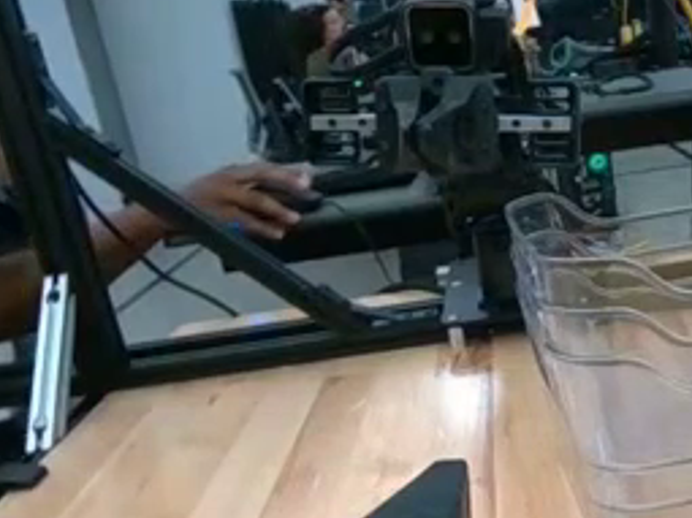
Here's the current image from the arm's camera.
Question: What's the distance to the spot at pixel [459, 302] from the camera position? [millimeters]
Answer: 762 millimeters

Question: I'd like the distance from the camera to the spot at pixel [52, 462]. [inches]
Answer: 26.3 inches

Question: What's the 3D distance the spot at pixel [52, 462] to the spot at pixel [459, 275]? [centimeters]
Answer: 37.9 centimeters

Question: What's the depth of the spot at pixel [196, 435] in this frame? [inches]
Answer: 26.1 inches

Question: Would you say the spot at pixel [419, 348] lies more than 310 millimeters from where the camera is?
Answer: Yes

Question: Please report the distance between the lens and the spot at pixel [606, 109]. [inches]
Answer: 40.4 inches

